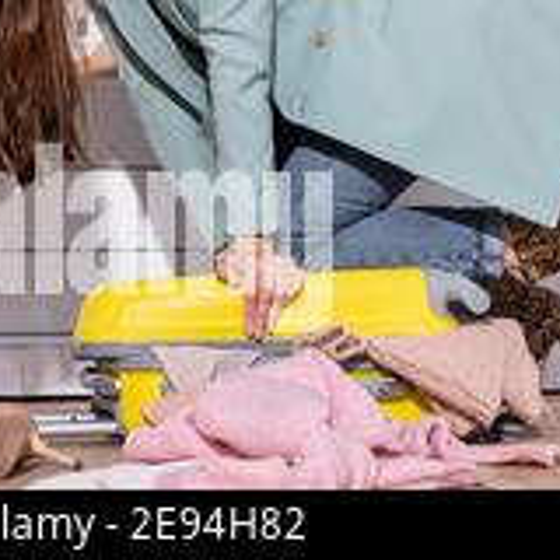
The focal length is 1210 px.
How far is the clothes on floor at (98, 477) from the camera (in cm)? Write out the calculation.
Edge pixels: (24, 486), (193, 465)
Actual span ≈ 14.5 cm
Apparent span = sqrt((193 - 24)^2 + (486 - 465)^2) = 170 px
Distance from the camera = focal length * actual span / apparent span = 1210 * 14.5 / 170 = 103.2 cm
